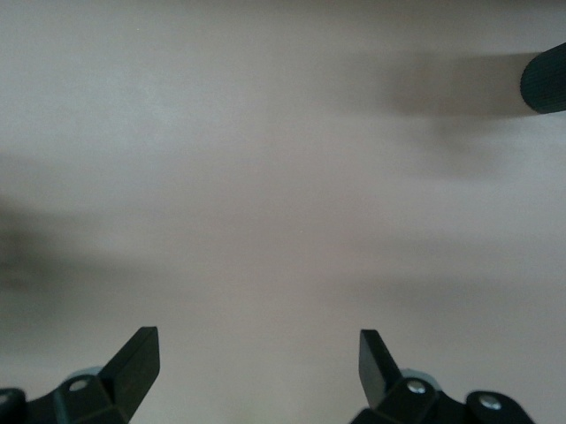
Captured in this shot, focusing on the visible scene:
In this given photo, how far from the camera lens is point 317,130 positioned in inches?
22.04

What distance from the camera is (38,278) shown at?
0.61 m

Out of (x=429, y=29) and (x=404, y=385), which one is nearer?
(x=404, y=385)

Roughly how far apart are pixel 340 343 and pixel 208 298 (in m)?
0.25

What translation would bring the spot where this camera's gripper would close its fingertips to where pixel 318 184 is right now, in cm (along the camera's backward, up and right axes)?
(-41.1, 10.9, 6.7)

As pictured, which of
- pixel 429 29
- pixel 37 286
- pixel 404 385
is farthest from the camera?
pixel 37 286

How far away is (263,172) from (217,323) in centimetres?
28.7

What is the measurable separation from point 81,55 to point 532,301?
0.87 m

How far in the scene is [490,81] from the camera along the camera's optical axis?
0.54 metres

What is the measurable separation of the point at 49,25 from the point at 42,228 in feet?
1.10

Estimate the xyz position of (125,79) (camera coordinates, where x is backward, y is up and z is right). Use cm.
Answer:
(-55.3, 21.8, -26.1)

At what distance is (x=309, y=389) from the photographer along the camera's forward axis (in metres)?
0.64

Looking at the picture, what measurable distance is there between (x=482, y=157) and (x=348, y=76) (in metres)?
0.26

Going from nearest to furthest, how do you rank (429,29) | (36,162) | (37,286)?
(429,29) → (36,162) → (37,286)

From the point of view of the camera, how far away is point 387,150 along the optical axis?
0.56 metres

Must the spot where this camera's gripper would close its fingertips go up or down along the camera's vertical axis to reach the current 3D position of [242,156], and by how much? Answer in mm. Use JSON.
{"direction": "up", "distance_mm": 154}

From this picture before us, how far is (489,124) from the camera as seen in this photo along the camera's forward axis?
55.2 centimetres

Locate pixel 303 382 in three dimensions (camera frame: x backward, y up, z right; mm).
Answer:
(-638, -316, 35)

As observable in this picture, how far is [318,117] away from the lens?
0.56 m

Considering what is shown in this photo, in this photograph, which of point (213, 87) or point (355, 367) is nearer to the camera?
point (213, 87)

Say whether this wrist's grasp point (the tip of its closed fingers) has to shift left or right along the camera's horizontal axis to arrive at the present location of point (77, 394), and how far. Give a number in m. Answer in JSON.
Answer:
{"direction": "left", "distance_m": 0.052}

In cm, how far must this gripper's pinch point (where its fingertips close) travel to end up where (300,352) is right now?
50.5

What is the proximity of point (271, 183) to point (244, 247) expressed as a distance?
0.12m

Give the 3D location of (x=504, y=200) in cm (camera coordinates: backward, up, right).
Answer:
(-57.2, 2.1, 37.0)

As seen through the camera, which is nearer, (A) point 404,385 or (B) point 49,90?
(A) point 404,385

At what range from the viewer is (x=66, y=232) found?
0.60m

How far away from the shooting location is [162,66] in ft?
1.80
